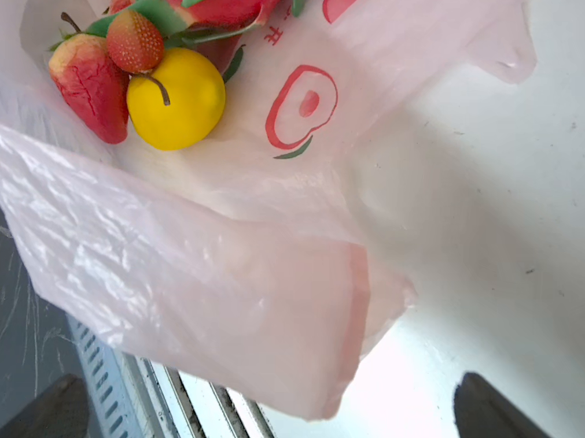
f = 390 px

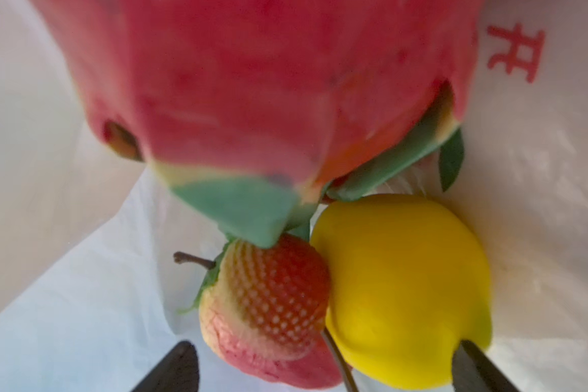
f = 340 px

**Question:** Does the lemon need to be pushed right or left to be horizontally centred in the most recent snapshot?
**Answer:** left

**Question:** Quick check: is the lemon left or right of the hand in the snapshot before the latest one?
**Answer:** left

